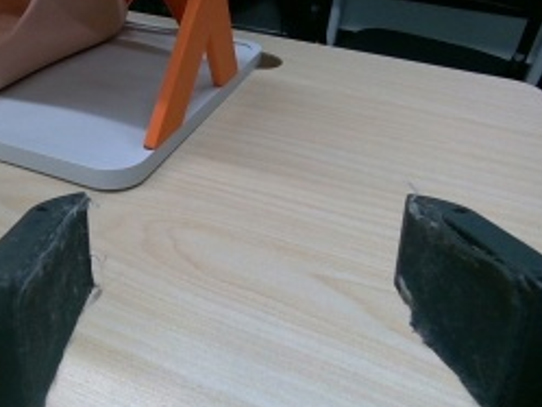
Please tell me the depth of pixel 388,168 as seen from the camera. Use cm.
Roughly 30.3 centimetres.
What is the depth value of the grey base plate located at 70,127 (cm)?
Roughly 26.7 centimetres.
In this photo, does pixel 305,9 lie less than 500 centimetres from the point the shot was taken from?
Yes.
What is the distance between the camera and pixel 436,321 (cm)?
Roughly 8.8 centimetres.
Please compute the straight-line distance between pixel 114,286 and the grey base plate located at 70,127. Use cm.
Roughly 12.3 centimetres.
Check: pixel 114,286 nearer than 10 centimetres to camera?
No.
What depth would a depth sensor at the camera report for pixel 532,79 (cm)?
Roughly 184.1 centimetres.
